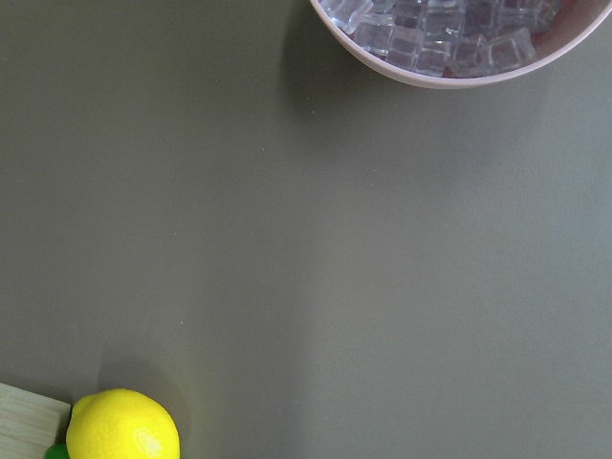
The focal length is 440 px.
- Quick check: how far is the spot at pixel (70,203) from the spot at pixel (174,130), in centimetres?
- That's roughly 11 centimetres.
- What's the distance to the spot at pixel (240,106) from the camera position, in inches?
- I'd say 14 inches.
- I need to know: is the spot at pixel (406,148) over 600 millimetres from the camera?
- no
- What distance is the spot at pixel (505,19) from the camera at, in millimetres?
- The spot at pixel (505,19) sits about 287 millimetres away.
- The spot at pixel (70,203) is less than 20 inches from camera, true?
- yes
